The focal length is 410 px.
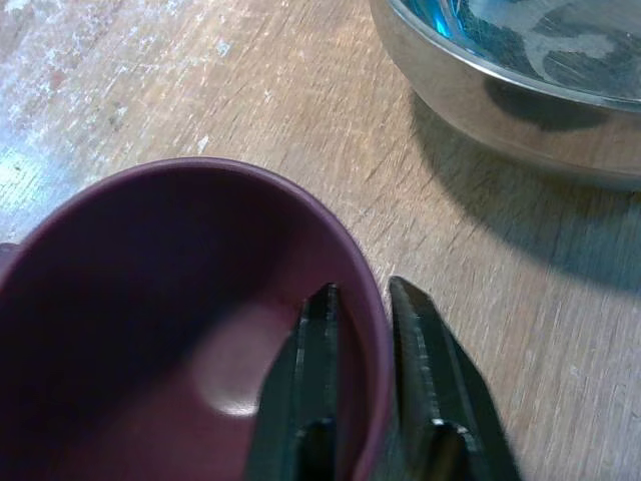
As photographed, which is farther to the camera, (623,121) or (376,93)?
(376,93)

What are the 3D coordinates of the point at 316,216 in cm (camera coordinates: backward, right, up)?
(-9.1, -0.1, 0.5)

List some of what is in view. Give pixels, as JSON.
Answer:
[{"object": "cup", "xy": [181, 332]}]

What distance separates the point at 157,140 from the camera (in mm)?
196

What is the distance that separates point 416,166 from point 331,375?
0.11m

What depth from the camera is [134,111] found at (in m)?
0.21

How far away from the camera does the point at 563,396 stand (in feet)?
0.40

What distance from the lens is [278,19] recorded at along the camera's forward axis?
0.21 meters

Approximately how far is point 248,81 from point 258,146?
0.04m

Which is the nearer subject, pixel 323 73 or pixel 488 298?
pixel 488 298

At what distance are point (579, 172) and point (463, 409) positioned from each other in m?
0.07

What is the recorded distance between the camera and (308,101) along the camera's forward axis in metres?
0.19

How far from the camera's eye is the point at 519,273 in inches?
5.48

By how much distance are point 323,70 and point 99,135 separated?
0.12m

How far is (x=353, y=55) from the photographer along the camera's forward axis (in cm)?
19.6

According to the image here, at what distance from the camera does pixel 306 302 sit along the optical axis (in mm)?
83

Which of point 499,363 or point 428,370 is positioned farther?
point 499,363

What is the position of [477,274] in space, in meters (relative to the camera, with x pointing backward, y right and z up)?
(-0.141, 0.053, -0.012)
